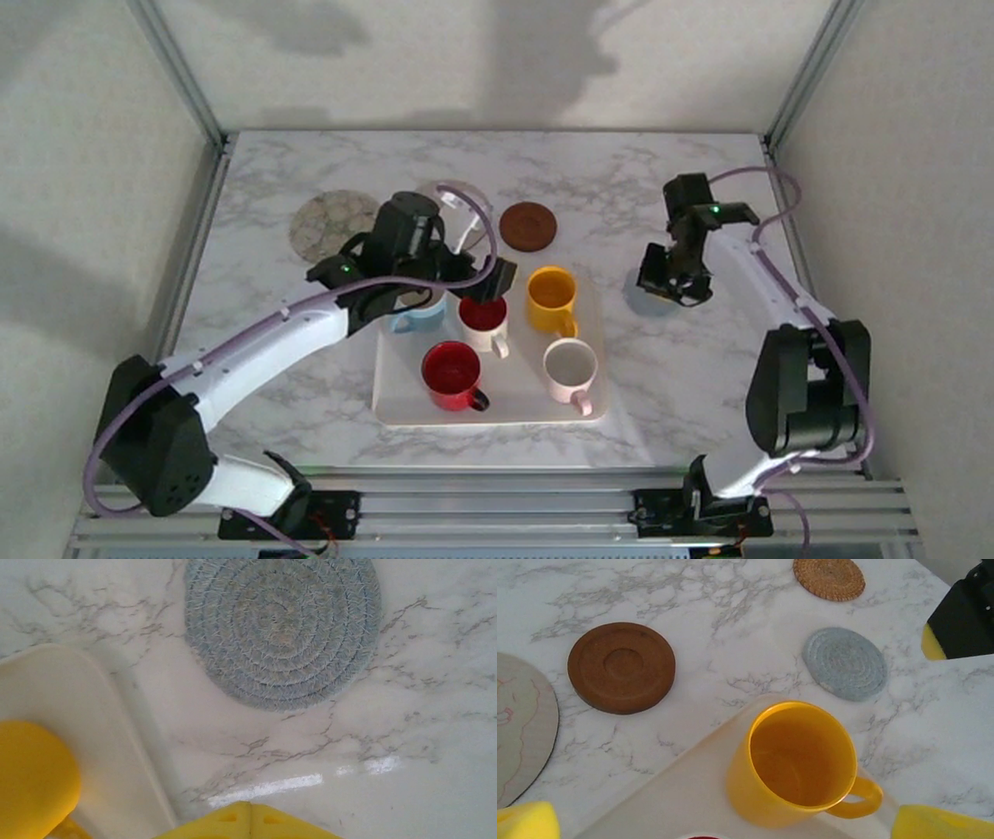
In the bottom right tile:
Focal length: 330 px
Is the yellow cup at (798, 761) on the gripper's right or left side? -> Right
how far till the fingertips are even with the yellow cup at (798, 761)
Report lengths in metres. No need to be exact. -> 0.18 m
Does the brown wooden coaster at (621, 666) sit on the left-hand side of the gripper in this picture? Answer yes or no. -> Yes
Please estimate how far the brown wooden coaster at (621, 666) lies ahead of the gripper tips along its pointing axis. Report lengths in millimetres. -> 259 mm
